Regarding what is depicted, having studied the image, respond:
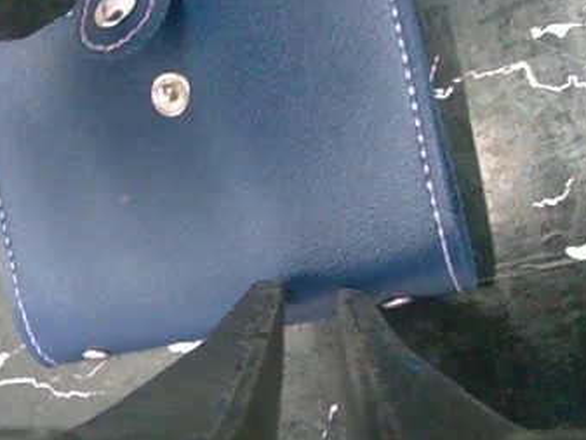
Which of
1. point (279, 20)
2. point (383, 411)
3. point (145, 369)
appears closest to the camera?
point (383, 411)

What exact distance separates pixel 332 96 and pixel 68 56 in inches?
2.41

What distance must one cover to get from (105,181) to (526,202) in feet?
0.29

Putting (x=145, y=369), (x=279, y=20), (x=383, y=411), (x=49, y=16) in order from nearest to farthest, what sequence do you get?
1. (x=383, y=411)
2. (x=49, y=16)
3. (x=279, y=20)
4. (x=145, y=369)

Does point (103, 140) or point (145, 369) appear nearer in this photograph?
point (103, 140)

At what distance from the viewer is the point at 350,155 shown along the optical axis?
0.14m

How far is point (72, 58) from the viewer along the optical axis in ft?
0.54

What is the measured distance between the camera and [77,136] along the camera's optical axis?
0.17 m

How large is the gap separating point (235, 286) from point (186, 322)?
15 millimetres

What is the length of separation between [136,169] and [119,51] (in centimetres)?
2.6

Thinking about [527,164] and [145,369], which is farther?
[145,369]

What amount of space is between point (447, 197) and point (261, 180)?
3.7 cm

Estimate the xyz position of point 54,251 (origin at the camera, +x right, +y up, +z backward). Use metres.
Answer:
(-0.053, -0.007, -0.170)

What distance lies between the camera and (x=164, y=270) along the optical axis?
0.530 ft

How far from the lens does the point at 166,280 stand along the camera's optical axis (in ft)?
0.53

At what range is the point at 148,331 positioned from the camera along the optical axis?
0.547ft

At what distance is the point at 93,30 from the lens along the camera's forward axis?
5.89 inches

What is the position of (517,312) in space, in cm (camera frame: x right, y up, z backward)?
(4.6, -1.9, -15.1)

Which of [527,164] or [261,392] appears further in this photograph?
[527,164]

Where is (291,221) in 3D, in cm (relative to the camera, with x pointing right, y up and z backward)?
(0.0, 0.0, -15.0)

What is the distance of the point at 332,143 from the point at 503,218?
0.04 meters

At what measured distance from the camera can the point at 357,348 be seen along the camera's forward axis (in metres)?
0.11

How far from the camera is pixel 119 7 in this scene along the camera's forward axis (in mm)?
149
